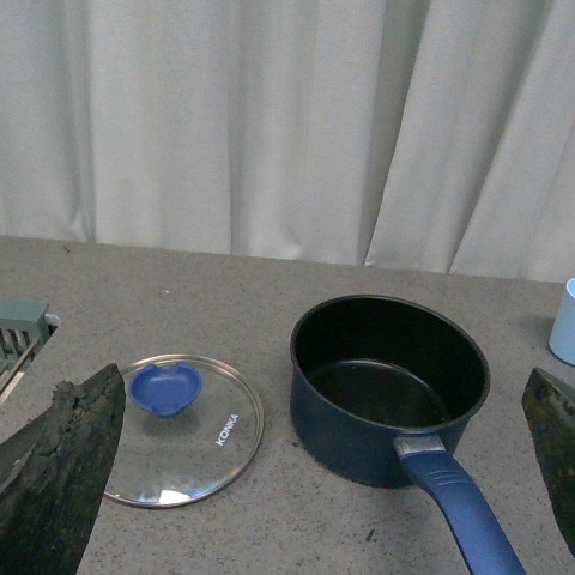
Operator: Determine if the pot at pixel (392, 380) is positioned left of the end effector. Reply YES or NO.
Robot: NO
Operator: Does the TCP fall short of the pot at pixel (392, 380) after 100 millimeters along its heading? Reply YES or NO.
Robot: YES
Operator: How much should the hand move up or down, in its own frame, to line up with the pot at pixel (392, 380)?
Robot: down: 262 millimeters
